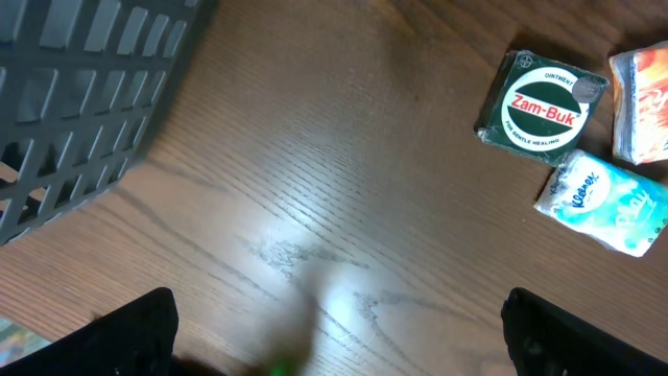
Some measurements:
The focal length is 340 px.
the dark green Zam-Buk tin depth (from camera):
22.6 centimetres
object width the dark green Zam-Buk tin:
6.5 centimetres
